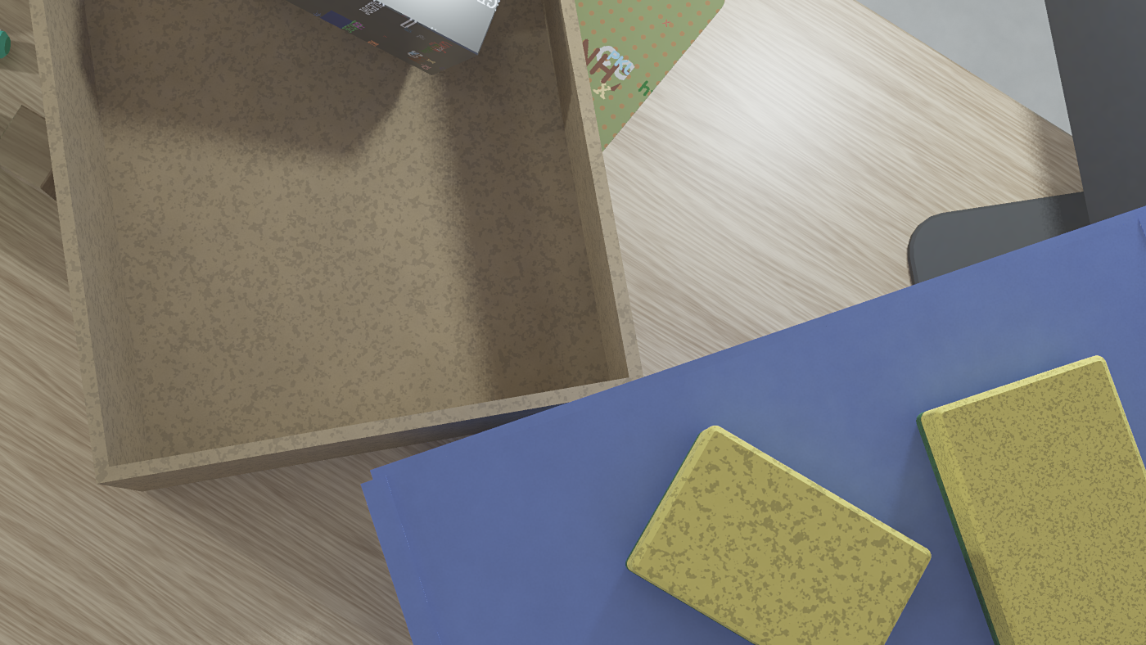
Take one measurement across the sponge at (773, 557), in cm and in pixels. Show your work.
Real span ≈ 8.8 cm
Edges: (664, 493), (893, 627)
Apparent span = √((893 - 664)² + (627 - 493)²) = 265 px
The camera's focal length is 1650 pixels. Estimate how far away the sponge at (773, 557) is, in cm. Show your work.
Distance from the camera = focal length · real span / apparent span = 1650 · 8.8 / 265 = 54.8 cm
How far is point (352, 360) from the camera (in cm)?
101.4
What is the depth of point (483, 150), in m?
1.037
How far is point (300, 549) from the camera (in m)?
1.001
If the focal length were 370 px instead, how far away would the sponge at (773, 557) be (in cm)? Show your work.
Distance from the camera = focal length · real span / apparent span = 370 · 8.8 / 265 = 12.3 cm
